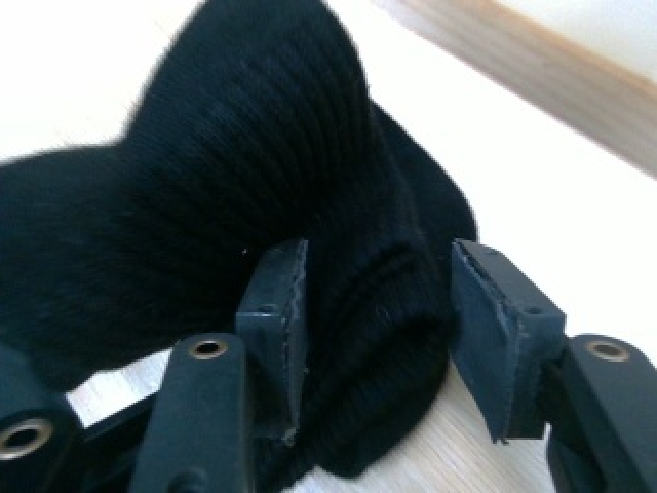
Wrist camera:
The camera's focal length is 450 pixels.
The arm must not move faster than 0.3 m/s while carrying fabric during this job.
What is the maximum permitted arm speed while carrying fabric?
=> 0.3 m/s
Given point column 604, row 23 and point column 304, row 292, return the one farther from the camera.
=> point column 604, row 23
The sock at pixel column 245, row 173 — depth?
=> 7.2 cm
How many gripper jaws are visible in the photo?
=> Two jaws
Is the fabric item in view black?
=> Yes, the fabric item is black.
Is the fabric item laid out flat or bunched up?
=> Bunched up
